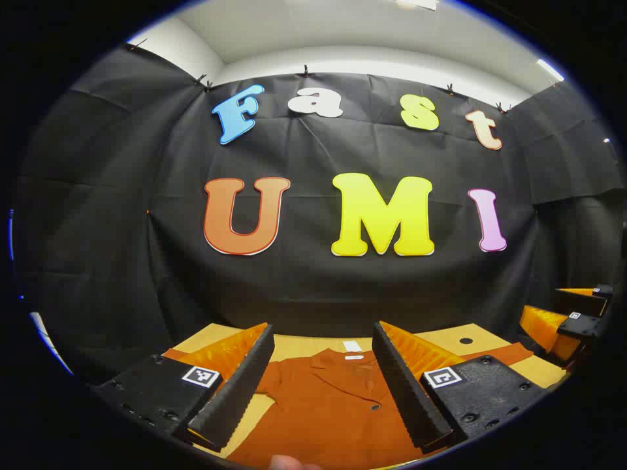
what is distance of the spot at pixel (435, 269) to the camera
[centimetres] Round it. Return JSON. Answer: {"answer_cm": 60}
What's the depth to the spot at pixel (479, 207)? [centimetres] Round it. Return JSON. Answer: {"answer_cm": 59}
I want to know how far the spot at pixel (330, 144) is from the camera. [centimetres] Round it. Return JSON. Answer: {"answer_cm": 67}
Camera-to-spot at pixel (432, 123) range? [centimetres] Round it. Return JSON. Answer: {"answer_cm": 66}
Which object, the spot at pixel (259, 264) or the spot at pixel (422, 353), has more distance to the camera? Return JSON. Answer: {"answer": "spot at pixel (259, 264)"}
how about the spot at pixel (195, 288), is it farther than 30 cm from the camera
Return JSON. Answer: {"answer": true}
How far is the spot at pixel (435, 269) away from the spot at pixel (422, 353)? [centimetres] Round it. Return JSON. Answer: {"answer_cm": 62}
